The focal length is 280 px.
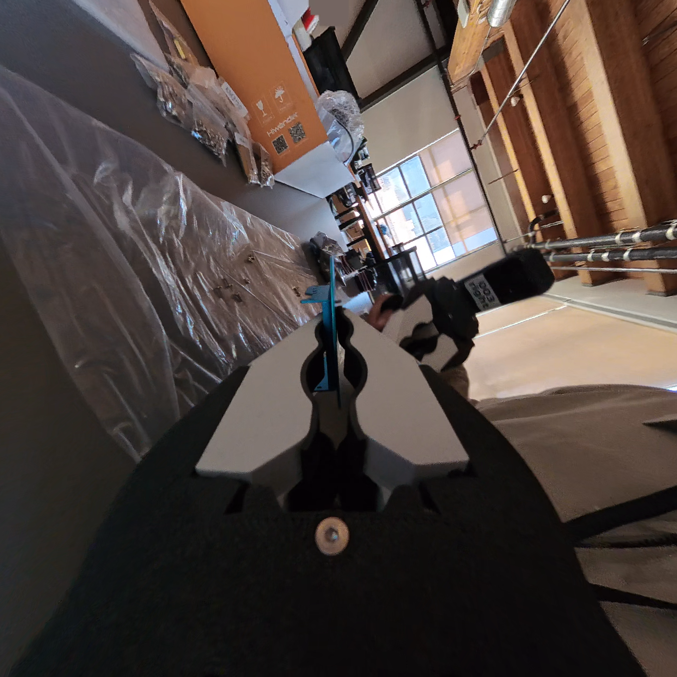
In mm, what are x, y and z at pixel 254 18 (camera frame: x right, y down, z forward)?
(-89, -339, 300)

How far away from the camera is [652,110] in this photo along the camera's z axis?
2.622 metres

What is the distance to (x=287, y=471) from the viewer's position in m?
0.068

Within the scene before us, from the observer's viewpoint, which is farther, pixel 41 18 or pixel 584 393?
pixel 584 393

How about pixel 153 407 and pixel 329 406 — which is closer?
pixel 153 407

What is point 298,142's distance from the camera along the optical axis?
338 mm

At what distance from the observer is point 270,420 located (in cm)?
7.6

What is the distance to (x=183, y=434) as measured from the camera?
72 mm

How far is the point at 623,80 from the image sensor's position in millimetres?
2611

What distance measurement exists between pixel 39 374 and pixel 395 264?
7.641ft

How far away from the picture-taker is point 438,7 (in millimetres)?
4805

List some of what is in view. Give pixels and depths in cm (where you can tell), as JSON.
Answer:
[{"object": "small blue bracket", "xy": [315, 293], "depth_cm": 12.7}, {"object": "orange box", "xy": [256, 84], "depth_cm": 32.2}, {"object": "thin blue metal disc", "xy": [332, 344], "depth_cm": 12.0}, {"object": "clear plastic sheet", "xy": [165, 238]}]

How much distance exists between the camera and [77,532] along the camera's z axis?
8.4cm

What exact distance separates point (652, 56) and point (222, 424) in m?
4.465

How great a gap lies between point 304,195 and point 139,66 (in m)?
0.327

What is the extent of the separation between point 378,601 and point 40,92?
0.182m

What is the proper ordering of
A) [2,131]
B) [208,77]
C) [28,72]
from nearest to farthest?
[2,131]
[28,72]
[208,77]

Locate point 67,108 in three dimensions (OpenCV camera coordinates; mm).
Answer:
(-105, -89, 110)
